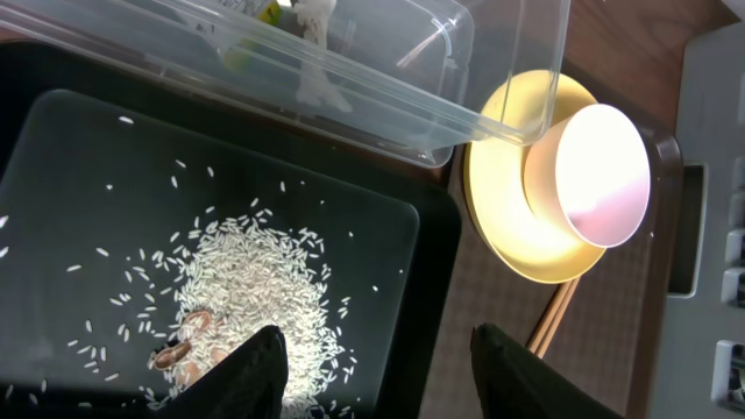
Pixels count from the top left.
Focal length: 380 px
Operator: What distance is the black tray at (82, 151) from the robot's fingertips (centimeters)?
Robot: 20.6
